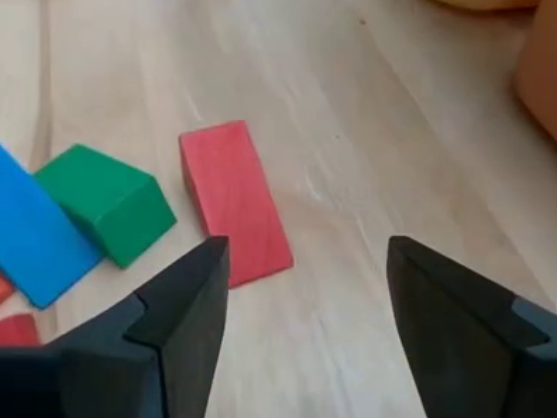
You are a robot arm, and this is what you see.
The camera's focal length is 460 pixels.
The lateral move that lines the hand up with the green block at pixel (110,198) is 6.9 cm left.
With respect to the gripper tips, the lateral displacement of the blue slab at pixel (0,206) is 11.0 cm left.
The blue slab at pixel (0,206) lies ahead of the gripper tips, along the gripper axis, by 5.9 cm.
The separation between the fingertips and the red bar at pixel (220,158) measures 8.8 cm.
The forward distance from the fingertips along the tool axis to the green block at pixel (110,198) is 6.2 cm.
